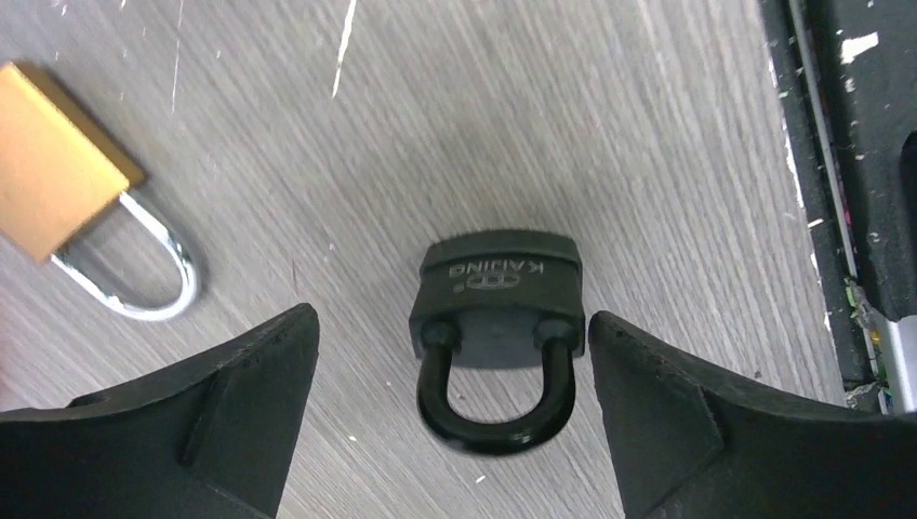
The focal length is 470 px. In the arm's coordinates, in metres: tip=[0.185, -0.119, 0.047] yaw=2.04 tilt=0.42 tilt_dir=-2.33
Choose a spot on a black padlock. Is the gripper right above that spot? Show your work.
Black padlock: at (497, 318)
Spot straight below the gripper: (450, 318)
Gap right in the image ≈ 0.016 m
Gap up in the image ≈ 0.007 m
Image right, in the arm's axes = (cos(yaw), sin(yaw)) = (cos(2.04), sin(2.04)) = (-0.452, 0.892)
Image up, in the arm's axes = (-sin(yaw), cos(yaw)) = (-0.892, -0.452)
Move = gap right * image right + gap up * image up = 0.016 * (-0.452, 0.892) + 0.007 * (-0.892, -0.452) = (-0.013, 0.011) m
Target = tip + move = (0.185, -0.119) + (-0.013, 0.011) = (0.172, -0.108) m
Distance to move = sqrt((-0.013)^2 + 0.011^2) = 0.017 m
Lined up (within 0.02 m)? 0.017 < 0.02, so yes
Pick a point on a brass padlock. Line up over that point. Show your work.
Brass padlock: at (68, 172)
Spot straight below the gripper: (450, 318)
Gap right in the image ≈ -0.143 m
Gap up in the image ≈ 0.036 m
Image right, in the arm's axes = (cos(yaw), sin(yaw)) = (cos(2.04), sin(2.04)) = (-0.452, 0.892)
Image up, in the arm's axes = (-sin(yaw), cos(yaw)) = (-0.892, -0.452)
Move = gap right * image right + gap up * image up = -0.143 * (-0.452, 0.892) + 0.036 * (-0.892, -0.452) = (0.033, -0.144) m
Target = tip + move = (0.185, -0.119) + (0.033, -0.144) = (0.218, -0.263) m
Distance to move = sqrt(0.033^2 + (-0.144)^2) = 0.148 m
Already lined up (within 0.02 m)? 0.148 >= 0.02, so no
